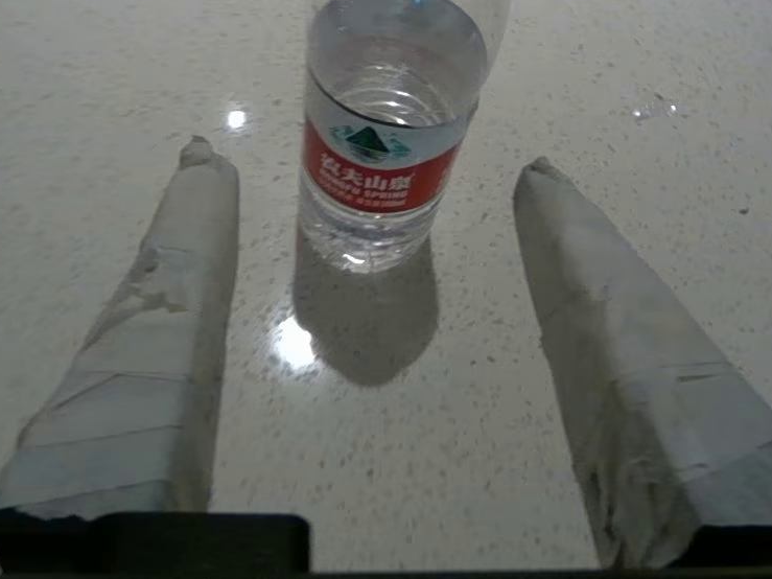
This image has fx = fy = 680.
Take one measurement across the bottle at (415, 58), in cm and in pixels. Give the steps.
Real span ≈ 6.0 cm
Opposite edges: (307, 47), (490, 67)
Apparent span = √((490 − 307)² + (67 − 47)²) = 184 px
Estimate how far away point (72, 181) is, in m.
0.335
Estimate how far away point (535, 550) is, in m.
0.265
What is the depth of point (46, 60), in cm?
37.1
